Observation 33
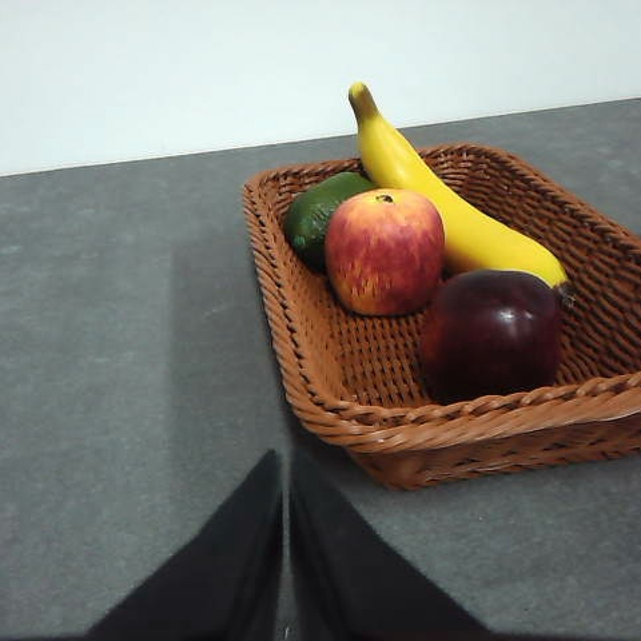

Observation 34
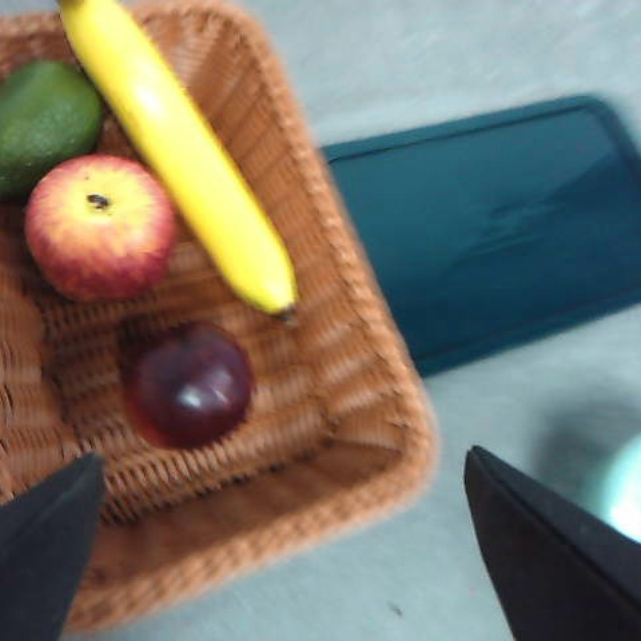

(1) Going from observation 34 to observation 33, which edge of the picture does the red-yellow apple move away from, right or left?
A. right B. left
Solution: B
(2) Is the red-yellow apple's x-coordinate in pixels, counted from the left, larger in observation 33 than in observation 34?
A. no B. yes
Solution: B
